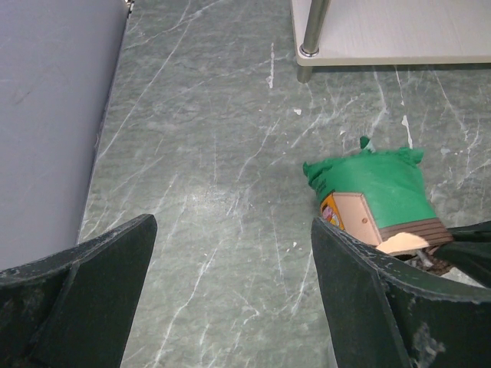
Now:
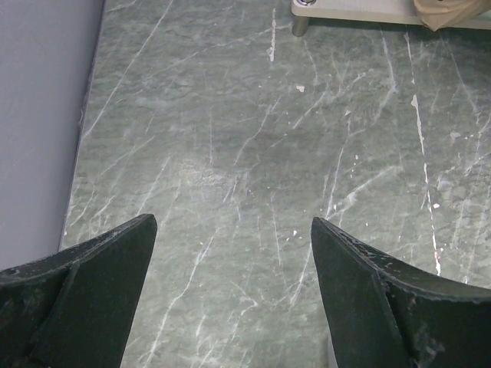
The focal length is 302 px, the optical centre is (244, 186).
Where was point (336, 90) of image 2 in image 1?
[331, 113]
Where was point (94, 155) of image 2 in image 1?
[108, 173]
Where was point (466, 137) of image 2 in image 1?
[456, 153]
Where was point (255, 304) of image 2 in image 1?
[257, 314]
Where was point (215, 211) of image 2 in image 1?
[219, 224]
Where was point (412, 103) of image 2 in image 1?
[402, 123]
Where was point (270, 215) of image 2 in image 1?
[271, 227]
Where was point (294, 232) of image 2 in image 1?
[294, 244]
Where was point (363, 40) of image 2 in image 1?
[354, 68]
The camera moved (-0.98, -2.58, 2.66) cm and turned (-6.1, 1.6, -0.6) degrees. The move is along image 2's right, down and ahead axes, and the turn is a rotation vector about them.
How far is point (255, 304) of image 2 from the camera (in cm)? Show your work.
In image 1: (257, 314)
Lens distortion: small
Without the rotation = (257, 314) rotated by (6.1, -1.6, 0.6) degrees = (247, 278)
Shift in y = 278 - 304 = -26 px
Pixels from centre = 278 - 186 = 92 px
Depth = (focal length * move down - pixels from centre * move ahead) / shift = (302 * (-2.58) - 92 * 2.66) / (-26) = (-779.16 - 244.72) / (-26) = -1023.88 / (-26) = 39.4 cm
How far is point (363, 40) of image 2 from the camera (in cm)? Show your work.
In image 1: (354, 68)
Lens distortion: small
Without the rotation = (354, 68) rotated by (6.1, -1.6, 0.6) degrees = (351, 32)
Shift in x = 351 - 363 = -12 px
Pixels from centre = 351 - 244 = 107 px
Depth = (focal length * move right - pixels from centre * move ahead) / shift = (302 * (-0.98) - 107 * 2.66) / (-12) = (-295.96 - 284.62) / (-12) = -580.58 / (-12) = 48.4 cm
